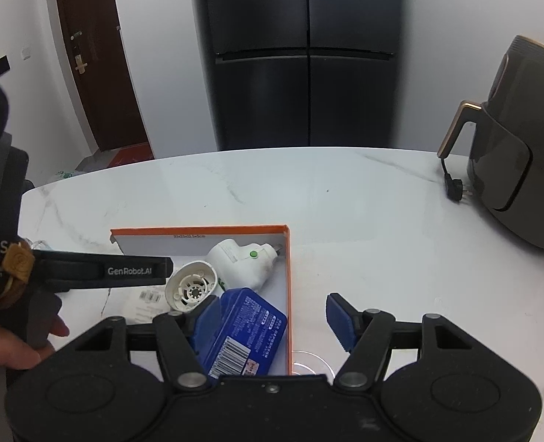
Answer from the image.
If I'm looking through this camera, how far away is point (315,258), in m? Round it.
0.32 m.

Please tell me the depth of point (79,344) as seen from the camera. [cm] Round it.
6 cm.

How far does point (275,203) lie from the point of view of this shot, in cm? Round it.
39 cm.

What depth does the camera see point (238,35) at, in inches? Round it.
37 in.

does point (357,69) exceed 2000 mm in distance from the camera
No.

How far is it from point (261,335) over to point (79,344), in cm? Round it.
17 cm.

